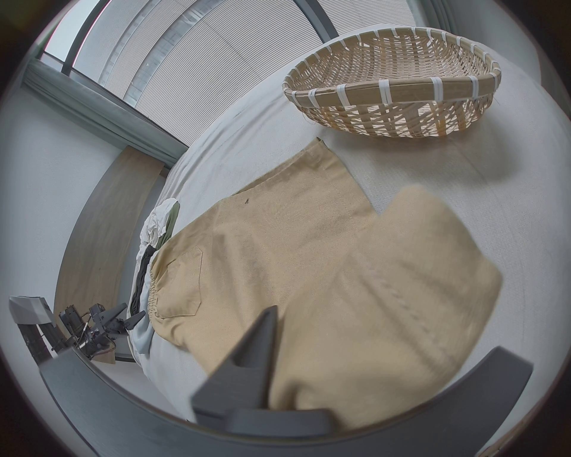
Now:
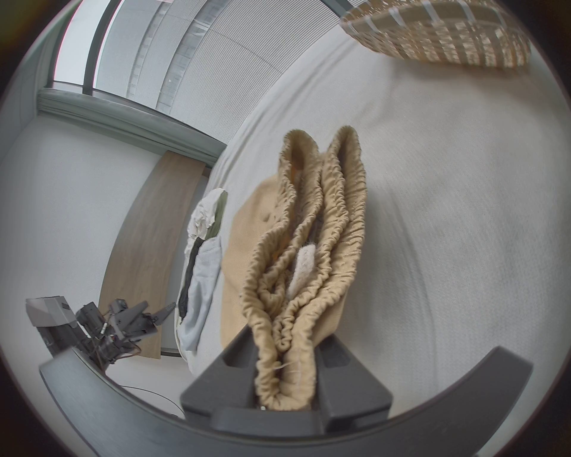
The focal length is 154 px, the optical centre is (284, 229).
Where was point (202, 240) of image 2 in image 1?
[154, 249]
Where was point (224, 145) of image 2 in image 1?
[185, 148]
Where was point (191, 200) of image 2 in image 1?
[146, 201]
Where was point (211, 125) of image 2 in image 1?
[176, 126]
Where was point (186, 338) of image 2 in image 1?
[138, 341]
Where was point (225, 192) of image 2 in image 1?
[177, 203]
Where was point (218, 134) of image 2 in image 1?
[183, 133]
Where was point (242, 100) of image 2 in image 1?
[210, 106]
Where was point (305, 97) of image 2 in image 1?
[256, 131]
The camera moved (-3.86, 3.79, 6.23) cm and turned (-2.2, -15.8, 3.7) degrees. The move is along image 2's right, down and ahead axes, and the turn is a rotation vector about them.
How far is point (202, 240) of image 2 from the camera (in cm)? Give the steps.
Same point in image 1: (154, 249)
Lens distortion: too large to triangulate
Depth ≈ 50.8 cm
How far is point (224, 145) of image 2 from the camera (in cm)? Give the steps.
Same point in image 1: (185, 148)
Lens distortion: too large to triangulate
Depth ≈ 117.7 cm
